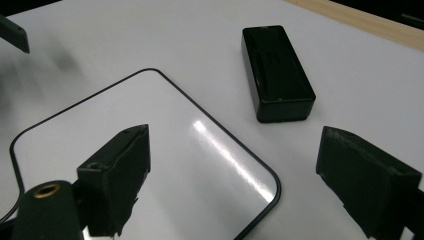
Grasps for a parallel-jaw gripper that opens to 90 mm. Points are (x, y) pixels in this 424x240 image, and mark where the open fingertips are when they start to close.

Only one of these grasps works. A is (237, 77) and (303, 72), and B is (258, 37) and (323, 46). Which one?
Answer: A

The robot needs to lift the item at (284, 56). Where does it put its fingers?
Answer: [[234, 78], [305, 70]]

